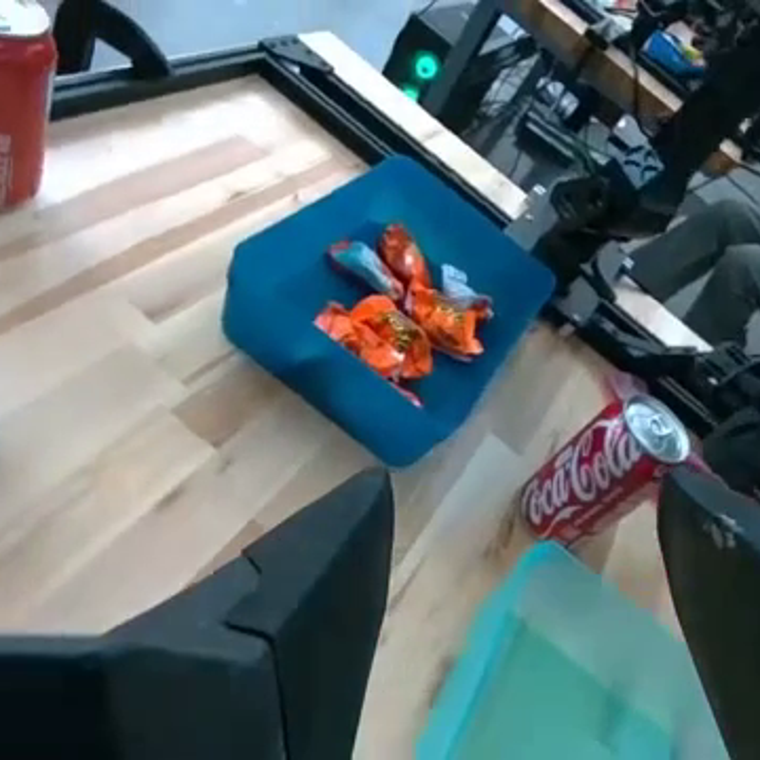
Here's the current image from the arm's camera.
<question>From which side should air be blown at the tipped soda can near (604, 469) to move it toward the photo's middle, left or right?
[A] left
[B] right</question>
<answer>B</answer>
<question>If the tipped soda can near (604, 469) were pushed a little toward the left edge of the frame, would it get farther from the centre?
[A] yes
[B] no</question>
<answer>B</answer>
